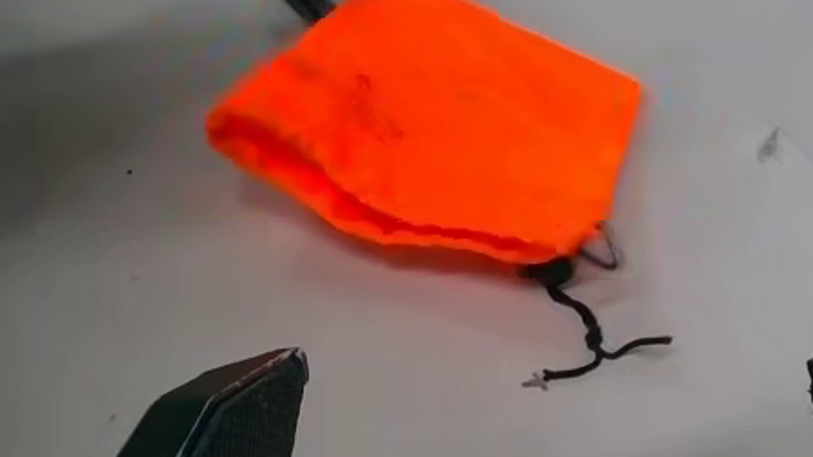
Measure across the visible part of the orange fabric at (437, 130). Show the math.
Actual size ~ 14.8 cm
Endpoints: (280, 56), (610, 212)
Size in pixels = sqrt((610 - 280)**2 + (212 - 56)**2) = 365 px
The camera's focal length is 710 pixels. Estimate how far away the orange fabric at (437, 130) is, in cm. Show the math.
Distance = focal length * actual size / size in pixels = 710 * 14.8 / 365 = 28.8 cm
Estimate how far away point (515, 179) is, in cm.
28.0
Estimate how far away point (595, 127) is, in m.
0.319
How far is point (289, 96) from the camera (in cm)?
27.1
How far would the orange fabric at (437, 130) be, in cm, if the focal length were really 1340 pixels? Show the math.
Distance = focal length * actual size / size in pixels = 1340 * 14.8 / 365 = 54.3 cm
